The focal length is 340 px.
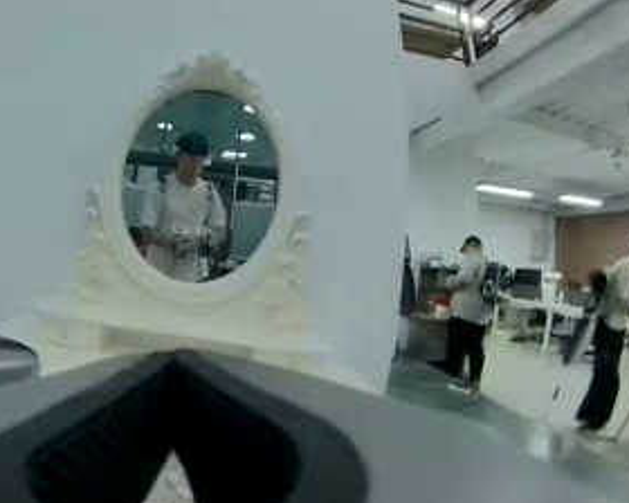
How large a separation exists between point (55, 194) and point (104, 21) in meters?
0.584

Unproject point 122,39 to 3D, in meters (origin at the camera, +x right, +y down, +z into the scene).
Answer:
(-0.538, -0.639, 0.769)

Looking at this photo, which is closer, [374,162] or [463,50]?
[374,162]

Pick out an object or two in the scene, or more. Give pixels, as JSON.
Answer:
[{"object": "mirror", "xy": [201, 187]}]

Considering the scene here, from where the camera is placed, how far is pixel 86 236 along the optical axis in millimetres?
768

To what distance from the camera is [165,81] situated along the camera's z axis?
795 mm

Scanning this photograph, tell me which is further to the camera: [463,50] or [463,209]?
[463,209]

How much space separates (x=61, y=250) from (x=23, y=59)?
0.647 m

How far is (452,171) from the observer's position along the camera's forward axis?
4.343 meters

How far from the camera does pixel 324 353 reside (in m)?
0.851

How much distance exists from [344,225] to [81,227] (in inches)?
29.41

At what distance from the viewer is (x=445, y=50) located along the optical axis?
11.318 ft

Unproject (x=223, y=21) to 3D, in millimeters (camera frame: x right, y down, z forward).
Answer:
(-233, -701, 865)

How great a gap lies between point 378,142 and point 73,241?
95.6 centimetres

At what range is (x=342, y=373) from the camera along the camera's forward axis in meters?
0.944

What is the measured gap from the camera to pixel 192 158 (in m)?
0.877

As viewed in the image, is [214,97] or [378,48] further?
[378,48]

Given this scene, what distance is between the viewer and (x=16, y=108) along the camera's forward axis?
2.228 feet
